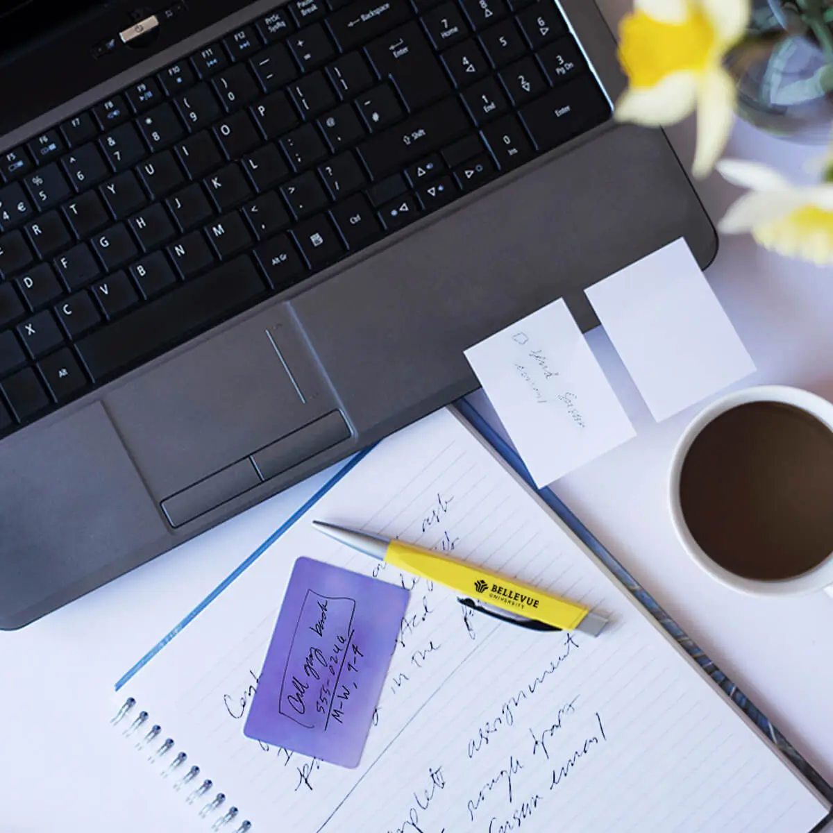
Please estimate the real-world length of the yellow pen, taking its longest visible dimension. 14.0 cm
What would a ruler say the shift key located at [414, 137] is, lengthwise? 4.9 cm
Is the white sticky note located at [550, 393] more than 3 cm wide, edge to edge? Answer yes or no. yes
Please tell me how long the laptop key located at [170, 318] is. 8.8 cm
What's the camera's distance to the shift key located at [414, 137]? 61.2 cm
